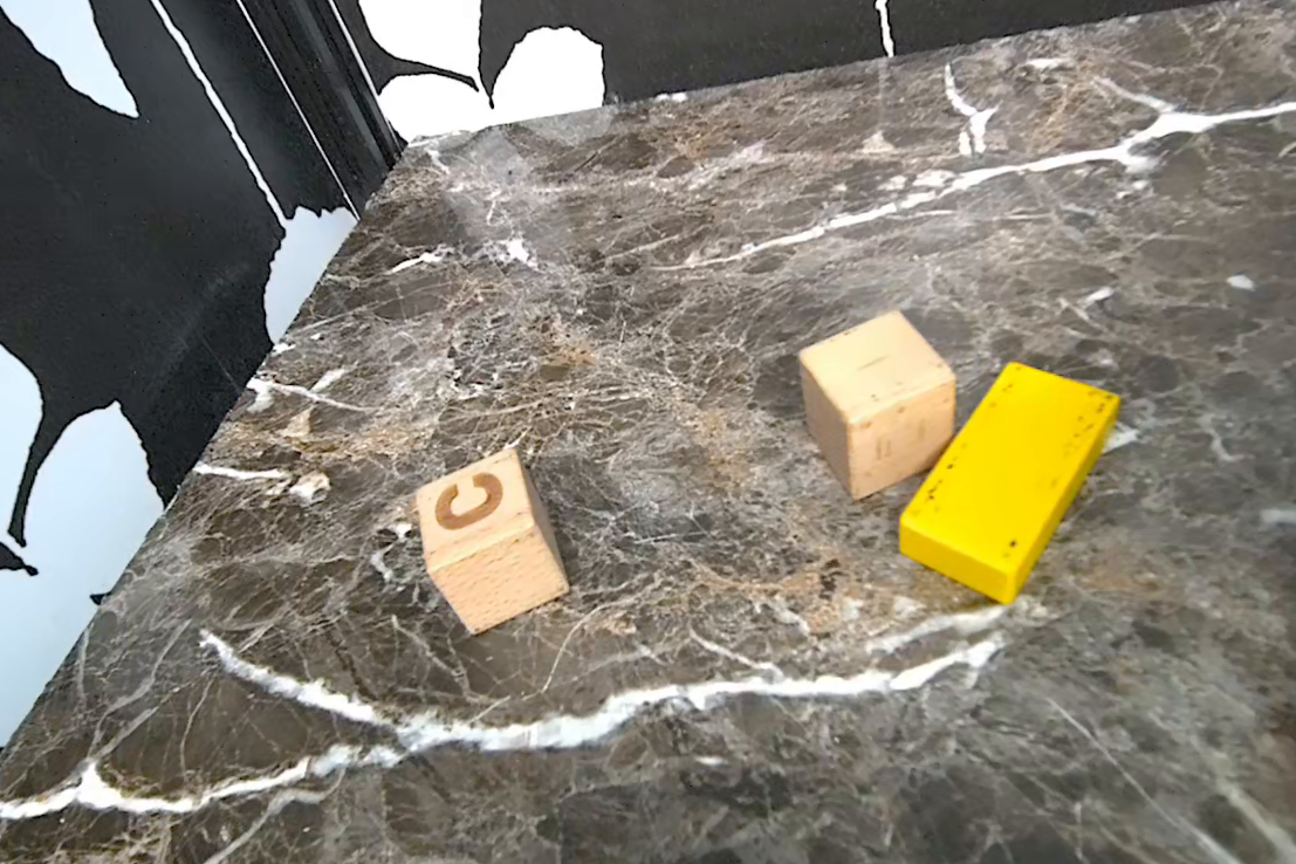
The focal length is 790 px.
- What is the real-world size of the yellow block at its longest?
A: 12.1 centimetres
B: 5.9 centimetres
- B
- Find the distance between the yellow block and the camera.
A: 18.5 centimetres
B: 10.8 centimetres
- A
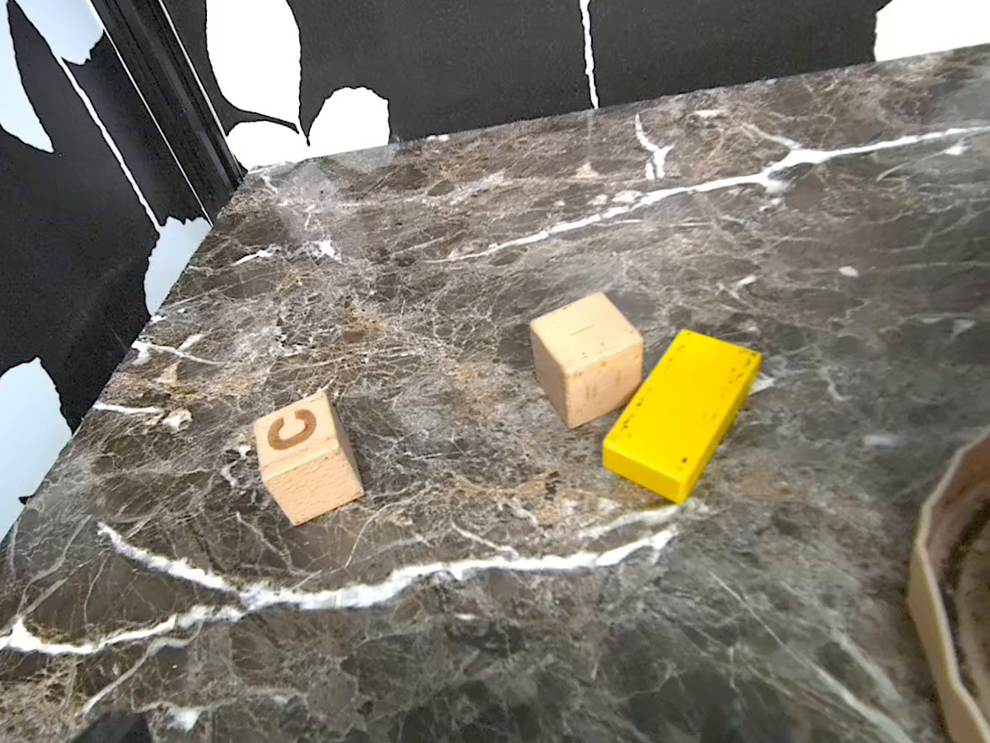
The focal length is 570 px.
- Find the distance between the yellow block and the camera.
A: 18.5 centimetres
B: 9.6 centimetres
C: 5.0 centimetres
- A
